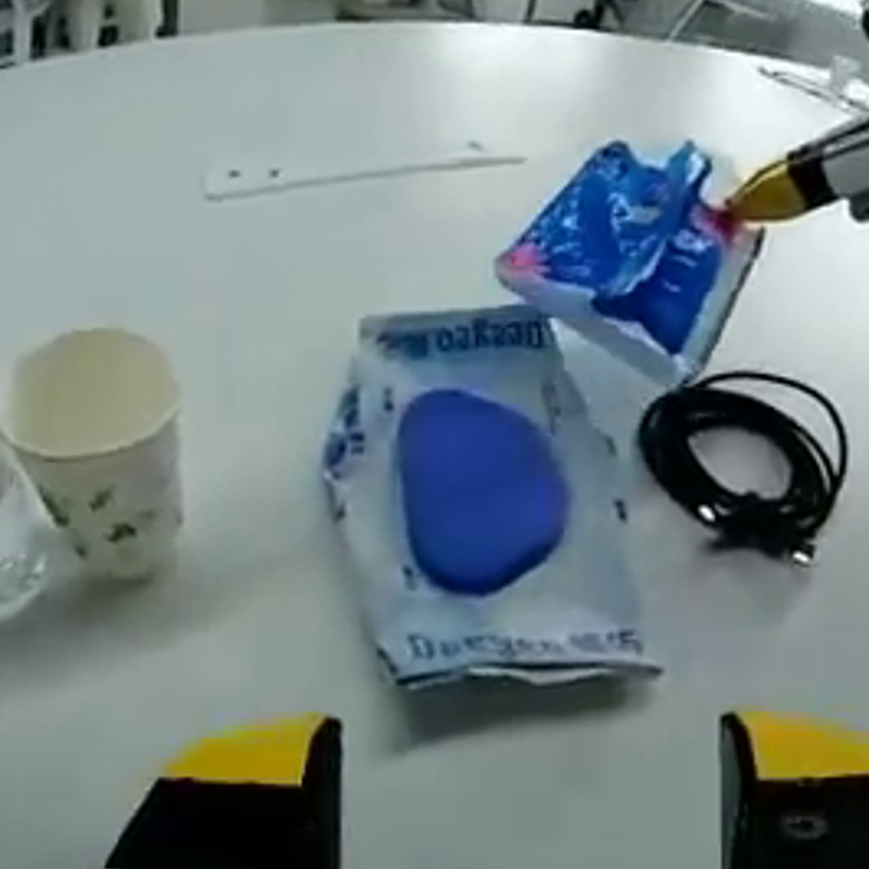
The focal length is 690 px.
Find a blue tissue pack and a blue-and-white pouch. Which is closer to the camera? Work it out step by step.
Blue tissue pack: at (631, 257), depth ≈ 31.9 cm
Blue-and-white pouch: at (565, 621), depth ≈ 26.3 cm
Comparison: 26.3 < 31.9
Answer: blue-and-white pouch
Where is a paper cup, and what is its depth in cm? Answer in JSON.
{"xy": [93, 391], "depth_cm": 22.4}
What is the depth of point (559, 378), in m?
0.36
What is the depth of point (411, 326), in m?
0.35
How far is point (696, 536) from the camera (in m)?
0.32
